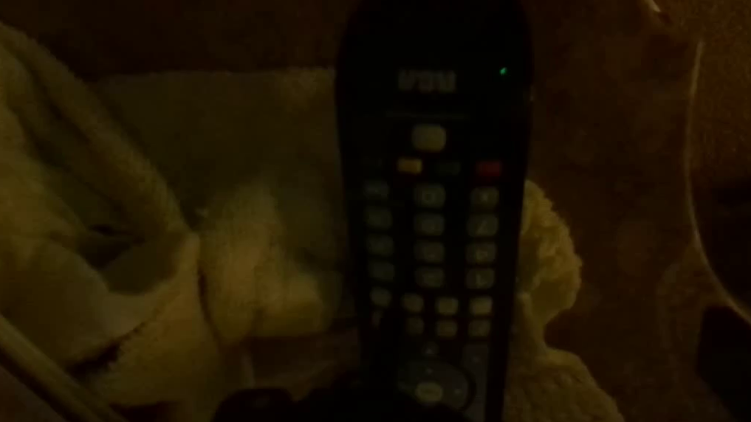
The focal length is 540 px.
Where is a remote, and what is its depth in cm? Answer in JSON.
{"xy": [430, 238], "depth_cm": 14.6}
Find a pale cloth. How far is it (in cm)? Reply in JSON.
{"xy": [570, 386], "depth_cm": 20.5}
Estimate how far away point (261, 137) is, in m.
0.163
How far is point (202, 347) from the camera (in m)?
0.149
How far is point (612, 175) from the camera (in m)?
0.176
